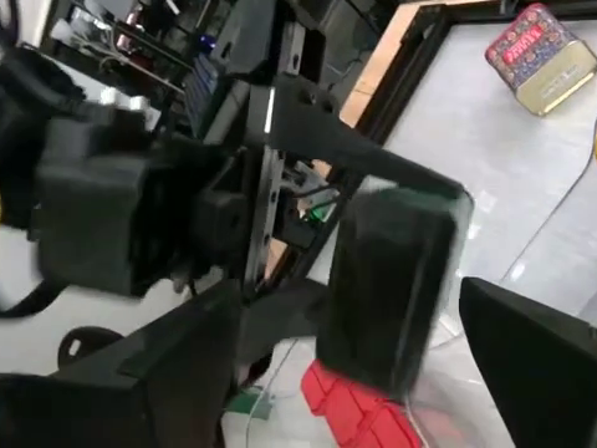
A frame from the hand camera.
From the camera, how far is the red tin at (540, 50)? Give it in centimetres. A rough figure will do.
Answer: 36 centimetres.
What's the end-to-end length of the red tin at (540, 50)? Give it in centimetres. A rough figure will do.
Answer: 9 centimetres.
